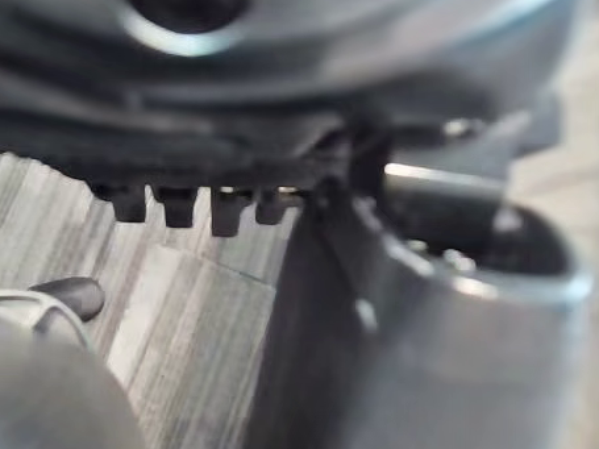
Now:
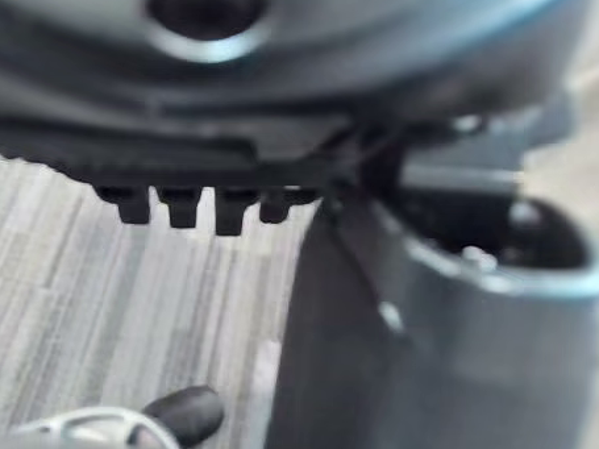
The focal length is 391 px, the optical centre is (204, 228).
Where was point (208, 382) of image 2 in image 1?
[93, 275]
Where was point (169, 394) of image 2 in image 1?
[51, 281]
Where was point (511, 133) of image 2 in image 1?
moved
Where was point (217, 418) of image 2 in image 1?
[97, 305]
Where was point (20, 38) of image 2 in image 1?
moved
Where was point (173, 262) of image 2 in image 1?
hidden
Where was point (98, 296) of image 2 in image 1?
out of view
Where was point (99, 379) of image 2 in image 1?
out of view
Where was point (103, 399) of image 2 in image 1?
out of view
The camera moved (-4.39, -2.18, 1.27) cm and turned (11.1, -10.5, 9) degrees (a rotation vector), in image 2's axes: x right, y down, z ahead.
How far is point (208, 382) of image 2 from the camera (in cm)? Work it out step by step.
Same point in image 1: (93, 275)
Lens distortion: small
Corrected for the turn = (93, 275) rotated by (-11.1, 10.5, -9) degrees = (179, 363)
Shift in x = 179 - 208 = -29 px
Pixels from centre = 179 - 204 = -25 px
Depth = (focal length * move right - pixels from centre * move ahead) / shift = (391 * (-4.39) - (-25) * 1.27) / (-29) = (-1716.49 - (-31.75)) / (-29) = -1684.74 / (-29) = 58.1 cm
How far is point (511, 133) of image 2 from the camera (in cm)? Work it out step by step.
Same point in image 1: it moved, so can't triangulate
Depth: about 4.8 cm
